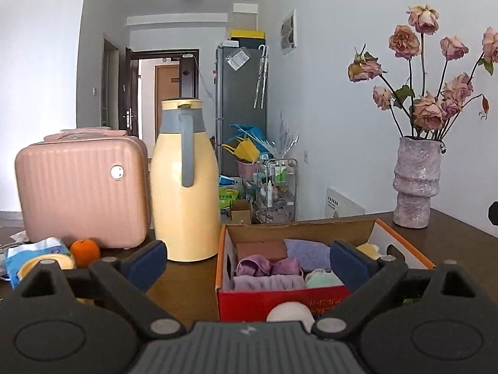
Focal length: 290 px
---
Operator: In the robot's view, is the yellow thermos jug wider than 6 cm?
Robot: yes
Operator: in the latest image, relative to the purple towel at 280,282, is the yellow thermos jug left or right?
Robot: left
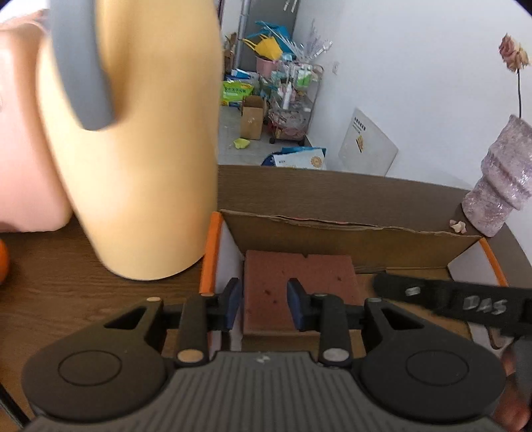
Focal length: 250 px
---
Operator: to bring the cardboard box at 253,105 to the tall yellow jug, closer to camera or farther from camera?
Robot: closer
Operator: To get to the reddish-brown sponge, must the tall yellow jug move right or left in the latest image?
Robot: right
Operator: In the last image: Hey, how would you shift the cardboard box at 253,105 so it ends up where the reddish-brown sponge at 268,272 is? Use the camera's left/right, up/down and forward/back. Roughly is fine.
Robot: right 9 cm, then down 98 cm, then back 164 cm
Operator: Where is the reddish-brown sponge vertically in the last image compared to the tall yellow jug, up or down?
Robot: down
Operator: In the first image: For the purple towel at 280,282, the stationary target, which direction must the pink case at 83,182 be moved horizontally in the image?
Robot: right
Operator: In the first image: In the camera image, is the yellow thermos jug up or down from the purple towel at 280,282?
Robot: up
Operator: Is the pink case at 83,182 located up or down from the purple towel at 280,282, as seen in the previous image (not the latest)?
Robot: up
